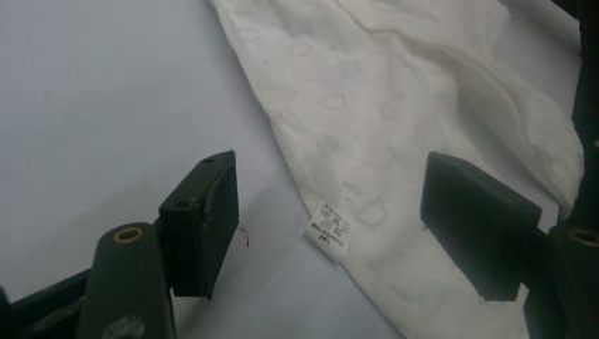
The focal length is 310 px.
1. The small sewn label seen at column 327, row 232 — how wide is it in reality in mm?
22 mm
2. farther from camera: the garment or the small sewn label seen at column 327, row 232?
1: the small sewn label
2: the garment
2
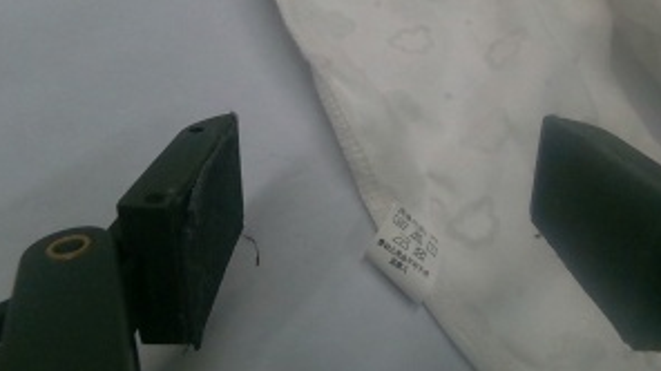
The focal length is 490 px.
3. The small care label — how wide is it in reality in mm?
20 mm
